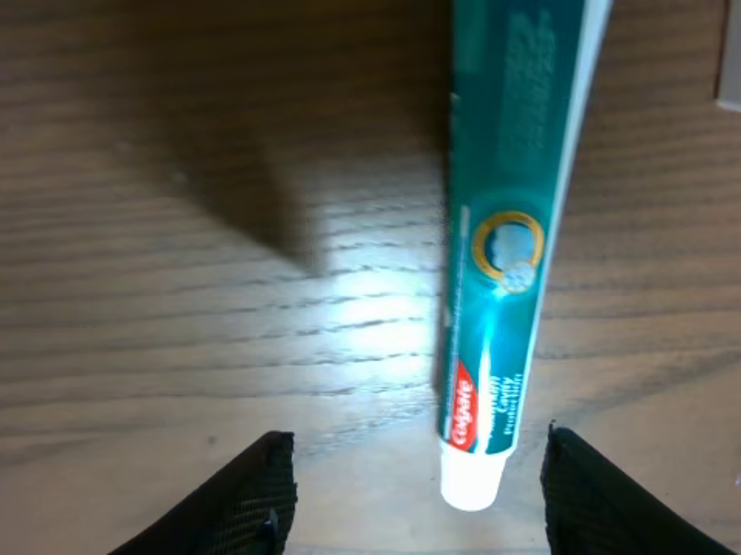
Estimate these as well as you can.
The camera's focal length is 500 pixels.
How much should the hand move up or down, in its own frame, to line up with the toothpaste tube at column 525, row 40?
71 millimetres up
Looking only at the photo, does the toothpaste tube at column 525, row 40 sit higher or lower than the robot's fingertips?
Higher
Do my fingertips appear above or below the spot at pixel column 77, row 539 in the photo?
Above
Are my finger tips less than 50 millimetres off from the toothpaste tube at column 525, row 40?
Nope
